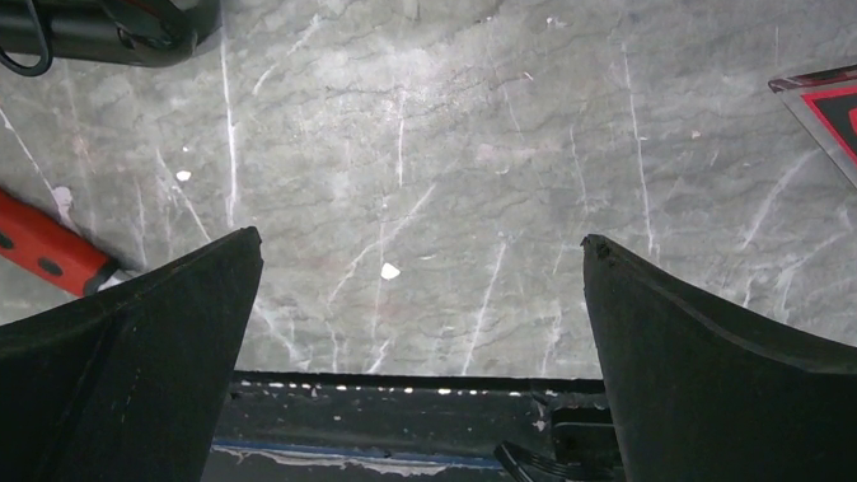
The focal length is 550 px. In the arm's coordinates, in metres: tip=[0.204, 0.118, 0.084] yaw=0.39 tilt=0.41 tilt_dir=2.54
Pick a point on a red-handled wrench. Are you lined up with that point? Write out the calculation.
Red-handled wrench: pixel (3, 221)
Where the gripper would land: (470, 125)
Gap right in the picture ≈ -0.237 m
Gap up in the picture ≈ -0.070 m
Picture right, in the arm's axes = (cos(yaw), sin(yaw)) = (cos(0.39), sin(0.39)) = (0.925, 0.380)
Picture up, in the arm's axes = (-sin(yaw), cos(yaw)) = (-0.380, 0.925)
Move = gap right × picture right + gap up × picture up = -0.237 × (0.925, 0.380) + (-0.070) × (-0.380, 0.925) = (-0.193, -0.155) m
New position = tip + move = (0.204, 0.118) + (-0.193, -0.155) = (0.011, -0.037) m
Length of the move = √((-0.193)² + (-0.155)²) = 0.248 m
Lined up (within 0.02 m)? 0.248 ≥ 0.02, so no
